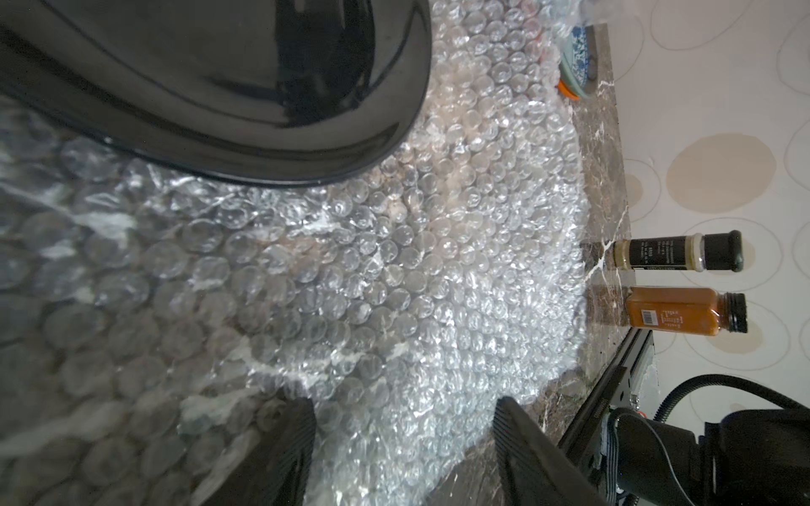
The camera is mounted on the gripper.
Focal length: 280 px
### Which way is the black plate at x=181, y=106 from the fingertips, left or right, and how far?
Options: right 6.1 cm | left 6.1 cm
left 6.1 cm

### how far left or right do the fingers have to go to be in line with the bubble wrap bag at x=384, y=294
left 0.7 cm

### How far forward, along the gripper's axis, is the black plate from the tips of the jaws?
Options: 2.6 cm | 4.9 cm | 9.4 cm
2.6 cm

### How far is the black plate from the tool's pointing line, up or down, in the wrist camera image?
Options: down 8.7 cm | up 8.7 cm
up 8.7 cm

### distance camera the bubble wrap bag
Options: 12.4 cm | 7.1 cm | 2.3 cm | 4.0 cm
12.4 cm

### The bubble wrap bag relative to the end effector axis, up/down, as seen from the wrist camera?
up 1.7 cm

